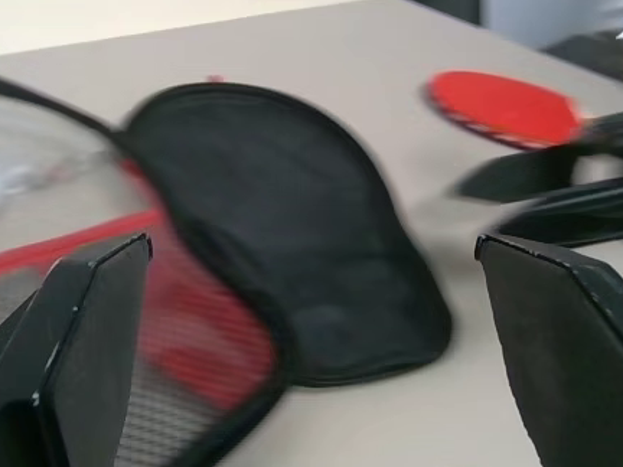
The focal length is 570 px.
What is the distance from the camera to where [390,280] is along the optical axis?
0.314 metres

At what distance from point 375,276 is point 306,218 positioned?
0.189 feet

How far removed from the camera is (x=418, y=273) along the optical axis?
1.064 feet

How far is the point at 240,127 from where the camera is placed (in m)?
0.408

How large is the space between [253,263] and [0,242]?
5.01 inches

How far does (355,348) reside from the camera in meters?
0.270

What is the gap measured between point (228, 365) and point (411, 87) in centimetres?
40.7

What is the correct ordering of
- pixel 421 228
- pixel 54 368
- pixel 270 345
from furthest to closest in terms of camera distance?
1. pixel 421 228
2. pixel 270 345
3. pixel 54 368

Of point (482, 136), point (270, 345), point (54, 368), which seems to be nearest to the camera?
point (54, 368)

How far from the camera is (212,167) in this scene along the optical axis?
1.190ft

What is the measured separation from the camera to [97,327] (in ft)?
0.238

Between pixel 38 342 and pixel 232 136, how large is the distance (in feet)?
1.130

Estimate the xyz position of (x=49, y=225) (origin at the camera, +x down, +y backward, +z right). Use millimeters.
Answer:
(-4, -290, -138)

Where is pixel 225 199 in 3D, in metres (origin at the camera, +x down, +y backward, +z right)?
(-0.020, -0.340, -0.052)

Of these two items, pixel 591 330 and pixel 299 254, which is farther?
pixel 299 254

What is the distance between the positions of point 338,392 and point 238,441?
5.3cm

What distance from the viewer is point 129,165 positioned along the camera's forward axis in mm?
337

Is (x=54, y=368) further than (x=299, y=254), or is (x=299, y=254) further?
(x=299, y=254)

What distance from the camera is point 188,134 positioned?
38.6 centimetres

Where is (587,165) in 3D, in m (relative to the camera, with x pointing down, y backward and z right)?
(-0.041, -0.347, 0.163)

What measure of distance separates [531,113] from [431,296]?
0.317 metres

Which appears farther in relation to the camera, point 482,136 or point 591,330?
point 482,136

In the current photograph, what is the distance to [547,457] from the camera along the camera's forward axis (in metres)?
0.083
